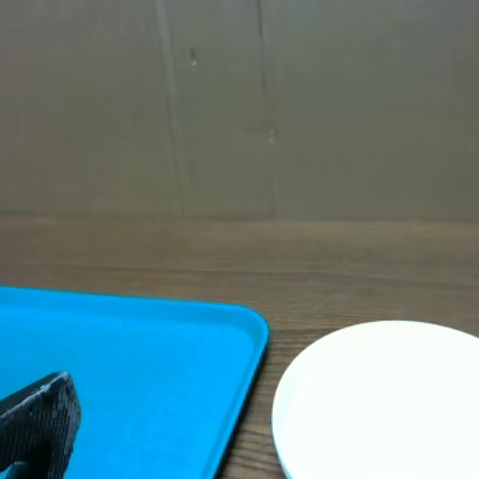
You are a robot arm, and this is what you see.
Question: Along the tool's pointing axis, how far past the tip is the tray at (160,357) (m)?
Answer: 0.234

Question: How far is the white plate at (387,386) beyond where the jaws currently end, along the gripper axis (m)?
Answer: 0.181

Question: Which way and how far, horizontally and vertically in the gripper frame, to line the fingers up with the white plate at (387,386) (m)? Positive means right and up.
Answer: 0.080, -0.169

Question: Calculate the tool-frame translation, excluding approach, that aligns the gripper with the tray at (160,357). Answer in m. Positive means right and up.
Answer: -0.111, -0.186

